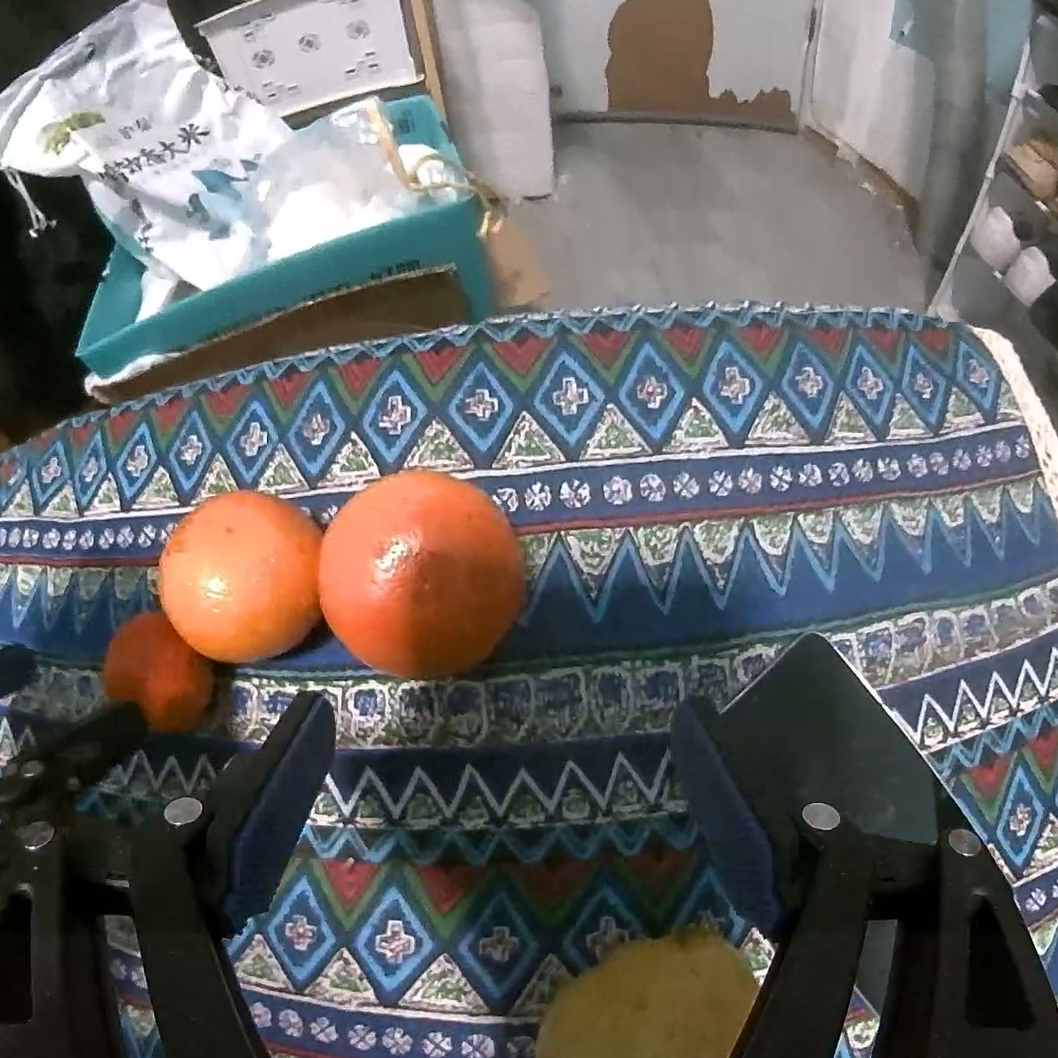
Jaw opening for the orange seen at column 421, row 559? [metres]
0.064 metres
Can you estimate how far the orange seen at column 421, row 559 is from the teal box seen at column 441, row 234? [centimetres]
30.7 centimetres
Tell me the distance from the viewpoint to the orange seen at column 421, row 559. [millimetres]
157 millimetres
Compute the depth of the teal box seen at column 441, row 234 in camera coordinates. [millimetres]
349 millimetres
